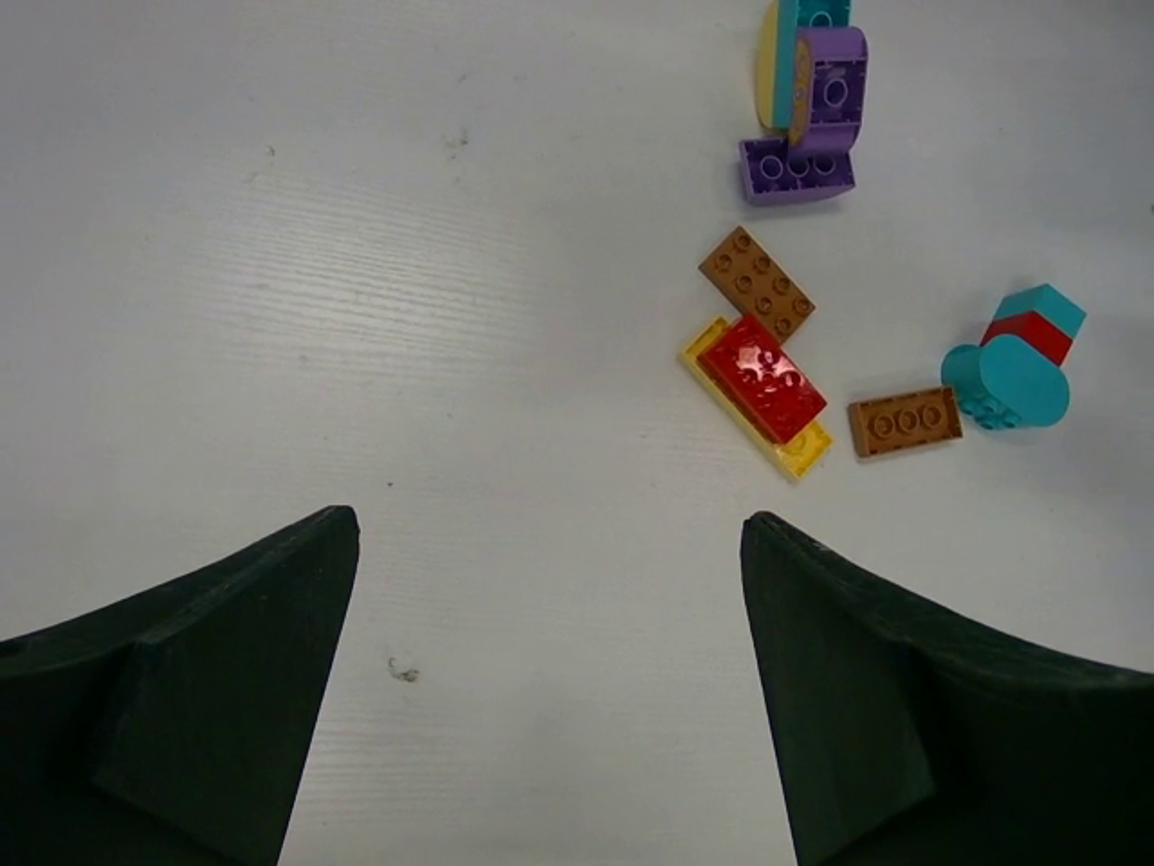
<question>To fix the centring error on the teal lego at pixel (1007, 386), should the camera be rotated left or right?</question>
<answer>Right.</answer>
<question>If you reflected this image in a mirror held along its side edge, would the reflection show the red lego at pixel (747, 361) to the right or left of the teal lego at pixel (1007, 386)?</question>
<answer>Right.</answer>
